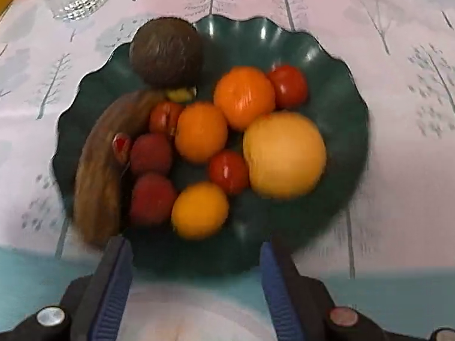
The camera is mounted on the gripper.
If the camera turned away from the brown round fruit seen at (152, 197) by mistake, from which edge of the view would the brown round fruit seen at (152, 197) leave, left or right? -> left
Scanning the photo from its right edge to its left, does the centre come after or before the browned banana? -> before
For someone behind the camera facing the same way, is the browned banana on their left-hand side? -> yes
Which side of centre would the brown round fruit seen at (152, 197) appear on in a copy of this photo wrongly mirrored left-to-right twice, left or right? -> left
